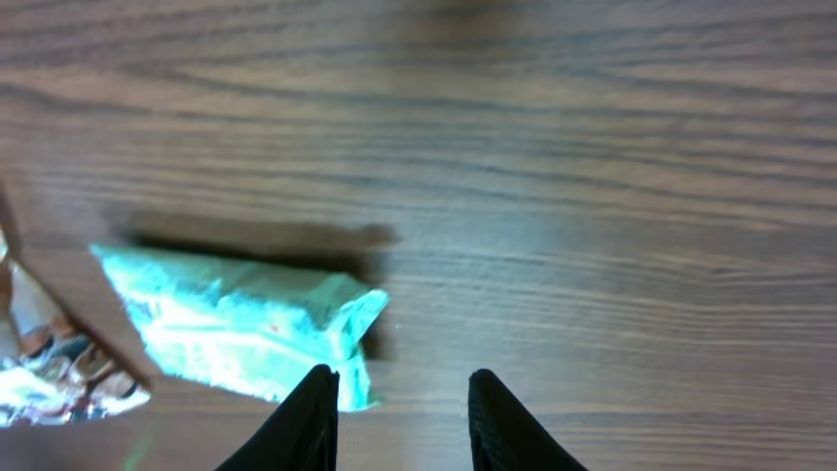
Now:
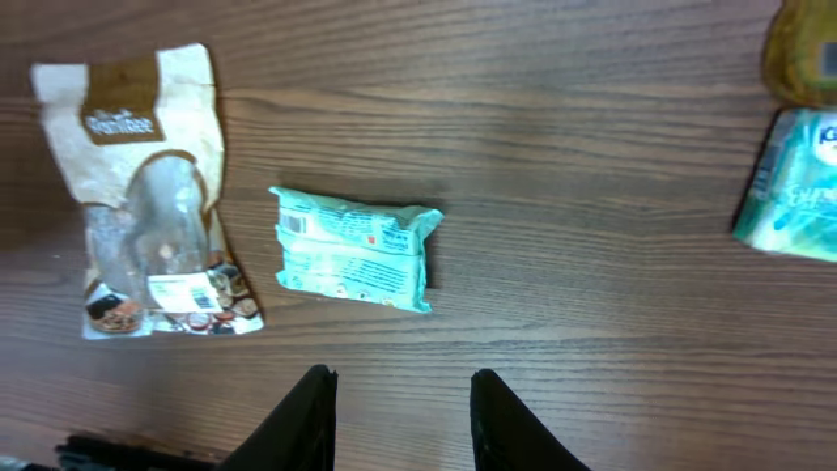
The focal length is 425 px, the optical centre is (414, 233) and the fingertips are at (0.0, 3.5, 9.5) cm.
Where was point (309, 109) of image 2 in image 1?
[117, 106]
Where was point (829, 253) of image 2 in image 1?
out of view
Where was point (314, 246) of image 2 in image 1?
[185, 336]
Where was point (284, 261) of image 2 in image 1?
[146, 345]
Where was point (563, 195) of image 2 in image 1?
[588, 250]
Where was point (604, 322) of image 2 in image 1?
[627, 397]
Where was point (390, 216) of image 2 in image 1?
[297, 306]
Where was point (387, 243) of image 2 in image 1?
[301, 339]
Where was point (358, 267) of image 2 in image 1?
[264, 359]
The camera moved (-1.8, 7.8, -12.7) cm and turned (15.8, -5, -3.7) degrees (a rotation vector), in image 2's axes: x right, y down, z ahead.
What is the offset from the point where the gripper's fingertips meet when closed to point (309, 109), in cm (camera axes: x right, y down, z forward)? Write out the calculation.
In image 1: (117, 106)
Lens distortion: small
With the camera's turn undone = (117, 106) rotated by (-15.8, 5, 3.7) degrees = (185, 214)
Disparity in x = 185 - 309 = -124 px
Pixels from centre = 185 - 414 = -229 px
Depth = (focal length * move right - pixels from centre * move ahead) / disparity = (425 * (-1.8) - (-229) * (-12.7)) / (-124) = (-765 - 2908.3) / (-124) = -3673.3 / (-124) = 29.6 cm
Right of the camera = (x - centre x) * depth / focal length = (309 - 414) * 29.6 / 425 = -7.3 cm
Down from the camera = (y - centre y) * depth / focal length = (109 - 233) * 29.6 / 425 = -8.6 cm
From the fingertips = (right, down, depth) - fingertips = (-7.3, -8.6, 29.6) - (0.0, 3.5, 9.5) = (-7.3, -12.1, 20.1) cm
Is that point where the fingertips would close? no
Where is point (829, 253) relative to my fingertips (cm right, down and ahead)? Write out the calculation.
In image 1: out of view, so can't triangulate
Estimated depth ≈ 22.3 cm
Right of the camera ≈ 22.1 cm
Down from the camera ≈ 1.1 cm
From the fingertips = (right, down, depth) - fingertips = (22.1, 1.1, 22.3) - (0.0, 3.5, 9.5) = (22.1, -2.4, 12.8) cm
Is that point where the fingertips would close? no
